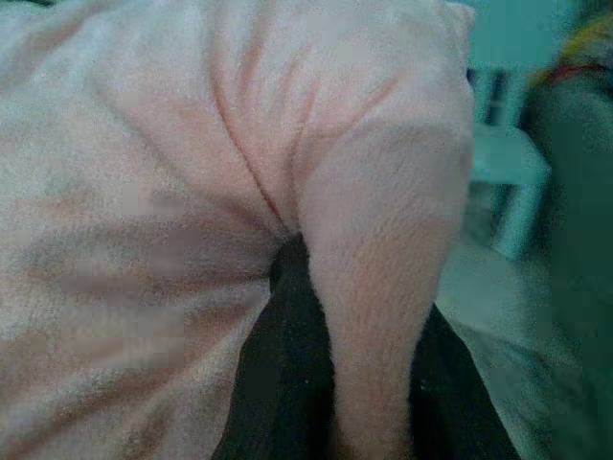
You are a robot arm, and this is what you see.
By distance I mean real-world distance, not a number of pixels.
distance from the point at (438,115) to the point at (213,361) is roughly 2.8 inches
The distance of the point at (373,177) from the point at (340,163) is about 0.4 inches.
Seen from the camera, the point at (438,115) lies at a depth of 3.1 inches.
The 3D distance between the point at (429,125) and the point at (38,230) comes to 3.3 inches.
